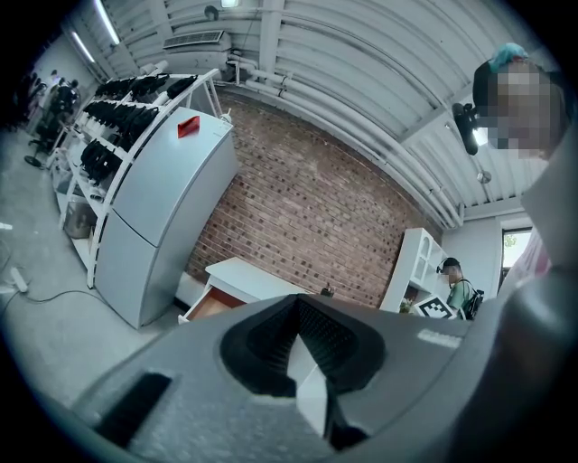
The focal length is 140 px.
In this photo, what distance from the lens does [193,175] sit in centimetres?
63.0

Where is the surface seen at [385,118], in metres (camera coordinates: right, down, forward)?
(1.149, -1.386, 1.264)

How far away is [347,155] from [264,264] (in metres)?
1.610

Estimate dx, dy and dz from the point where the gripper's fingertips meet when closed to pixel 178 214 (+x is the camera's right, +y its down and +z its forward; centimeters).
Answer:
(-68.5, -13.0, 54.4)

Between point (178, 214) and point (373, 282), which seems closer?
point (178, 214)

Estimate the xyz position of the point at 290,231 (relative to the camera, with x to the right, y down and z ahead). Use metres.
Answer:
(-0.040, 0.030, 1.316)

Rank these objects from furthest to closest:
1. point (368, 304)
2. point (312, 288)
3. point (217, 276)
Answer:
1. point (368, 304)
2. point (312, 288)
3. point (217, 276)

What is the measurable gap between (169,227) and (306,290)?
1.211 meters

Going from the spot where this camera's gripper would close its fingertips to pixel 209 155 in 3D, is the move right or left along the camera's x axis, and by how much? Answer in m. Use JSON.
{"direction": "left", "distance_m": 0.501}

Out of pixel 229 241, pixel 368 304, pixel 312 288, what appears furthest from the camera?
pixel 368 304

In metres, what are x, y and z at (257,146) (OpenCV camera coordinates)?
(-0.401, -0.895, 1.336)

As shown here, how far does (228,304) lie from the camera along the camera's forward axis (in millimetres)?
734

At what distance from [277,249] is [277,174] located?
2.460 ft

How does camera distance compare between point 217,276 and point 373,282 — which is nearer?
point 217,276

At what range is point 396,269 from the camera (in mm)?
1415

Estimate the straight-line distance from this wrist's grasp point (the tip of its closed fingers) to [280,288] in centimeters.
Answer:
95.8

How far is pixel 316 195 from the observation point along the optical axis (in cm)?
140.4

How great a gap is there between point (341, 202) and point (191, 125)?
4.856ft

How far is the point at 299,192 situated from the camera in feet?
4.501

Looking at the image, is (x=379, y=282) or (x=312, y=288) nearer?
(x=312, y=288)

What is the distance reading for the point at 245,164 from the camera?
4.240 ft

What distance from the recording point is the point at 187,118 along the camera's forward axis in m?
0.609

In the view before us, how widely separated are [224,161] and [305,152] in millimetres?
931

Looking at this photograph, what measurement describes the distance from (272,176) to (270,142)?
0.435 meters

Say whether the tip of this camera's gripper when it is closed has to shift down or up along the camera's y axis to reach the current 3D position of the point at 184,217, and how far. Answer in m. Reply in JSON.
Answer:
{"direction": "up", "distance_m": 0.120}

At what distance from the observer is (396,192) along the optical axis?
1.658 metres

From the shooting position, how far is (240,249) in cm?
120.8
